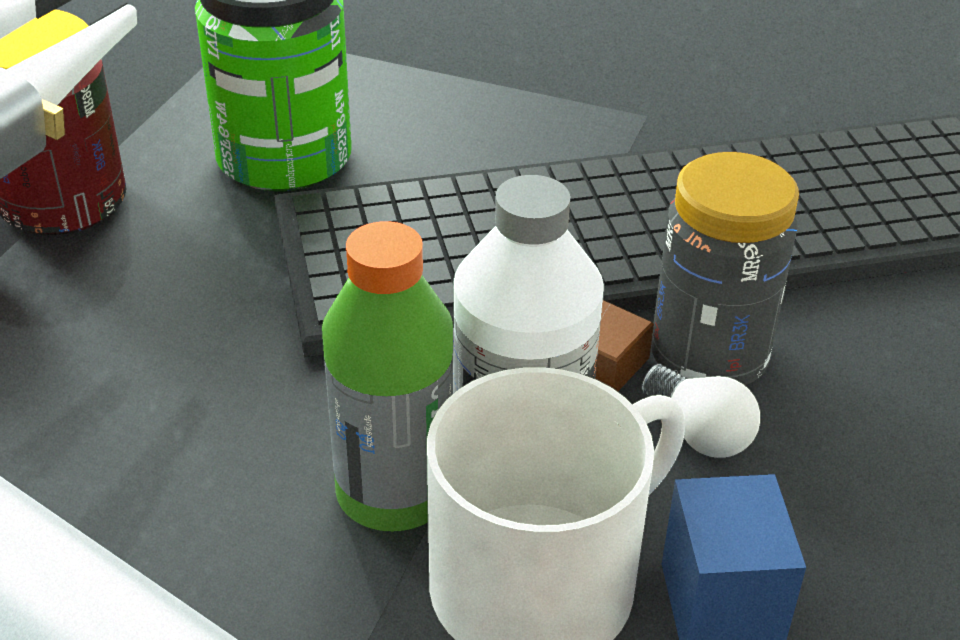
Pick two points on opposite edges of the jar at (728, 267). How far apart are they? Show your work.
Real size ≈ 5.8 cm
Edge pixels: (662, 259), (786, 275)
Size in pixels = √((786 - 662)² + (275 - 259)²) = 125 px
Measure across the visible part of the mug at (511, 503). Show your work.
Real size ≈ 8.4 cm
Edge pixels: (428, 503), (646, 503)
Size in pixels = 646 - 428 = 218 px
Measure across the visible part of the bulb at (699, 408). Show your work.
Real size ≈ 3.3 cm
Edge pixels: (692, 447), (706, 378)
Size in pixels = √((706 - 692)² + (447 - 378)²) = 70 px
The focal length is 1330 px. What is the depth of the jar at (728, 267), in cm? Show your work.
Depth = focal length · real size / size in pixels = 1330 · 5.8 / 125 = 61.7 cm
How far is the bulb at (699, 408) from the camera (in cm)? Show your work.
Depth = focal length · real size / size in pixels = 1330 · 3.3 / 70 = 62.7 cm
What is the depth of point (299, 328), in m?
0.684
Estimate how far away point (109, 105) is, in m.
0.740
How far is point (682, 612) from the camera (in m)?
0.543
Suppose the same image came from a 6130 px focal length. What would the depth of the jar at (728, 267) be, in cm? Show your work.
Depth = focal length · real size / size in pixels = 6130 · 5.8 / 125 = 284.4 cm
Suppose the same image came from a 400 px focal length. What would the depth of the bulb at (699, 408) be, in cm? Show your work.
Depth = focal length · real size / size in pixels = 400 · 3.3 / 70 = 18.9 cm
